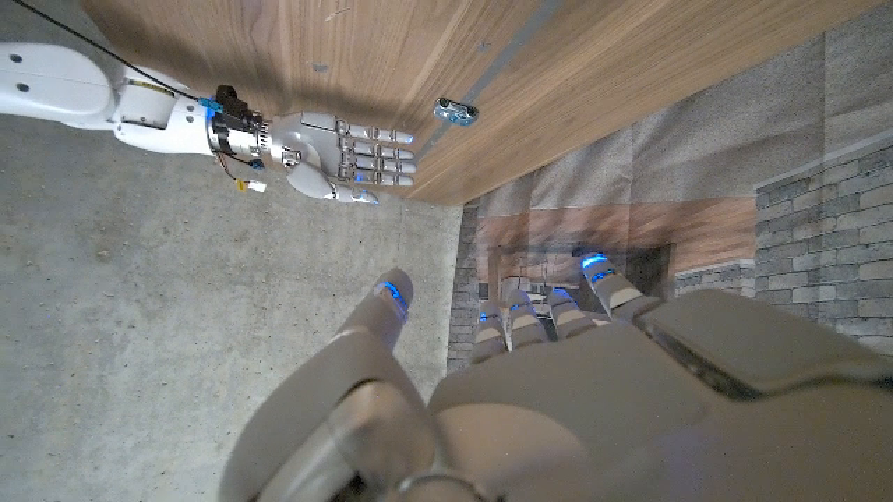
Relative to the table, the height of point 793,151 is 101 mm.
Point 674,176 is 91 mm above the table.
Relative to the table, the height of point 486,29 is 0 mm.
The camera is 283 mm above the table.
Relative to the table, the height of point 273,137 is 109 mm.
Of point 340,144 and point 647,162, point 647,162 is lower.
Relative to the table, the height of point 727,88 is 0 mm.
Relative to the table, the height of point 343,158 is 106 mm.
